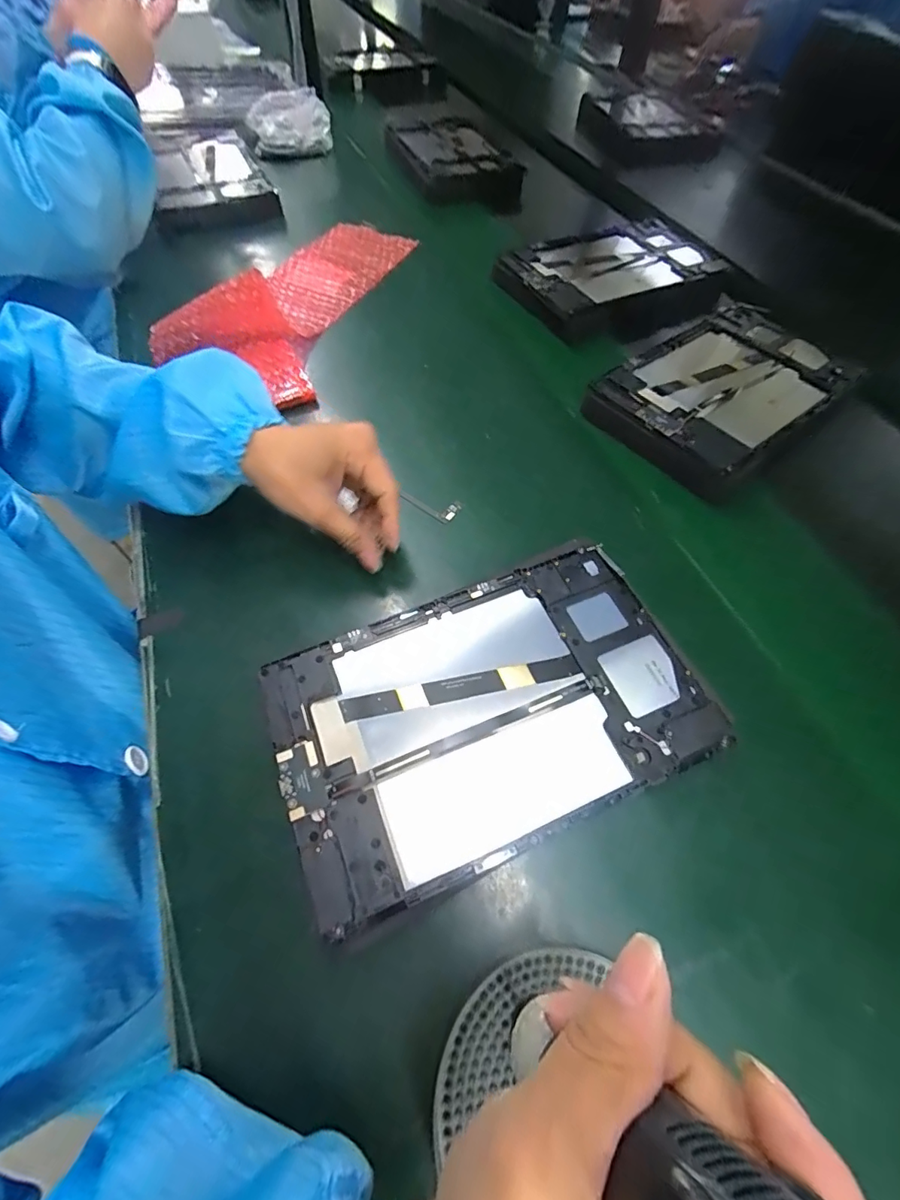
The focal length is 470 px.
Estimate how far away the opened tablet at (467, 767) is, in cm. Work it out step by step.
Edge pixels: (301, 867), (708, 686)
Real size ≈ 25.6 cm
Apparent size = √((708 - 301)² + (867 - 686)²) = 445 px
Depth = focal length · real size / apparent size = 470 · 25.6 / 445 = 27.0 cm
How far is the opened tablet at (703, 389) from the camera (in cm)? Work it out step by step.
Edge pixels: (581, 412), (859, 373)
Real size ≈ 26.5 cm
Apparent size = √((859 - 581)² + (412 - 373)²) = 281 px
Depth = focal length · real size / apparent size = 470 · 26.5 / 281 = 44.3 cm
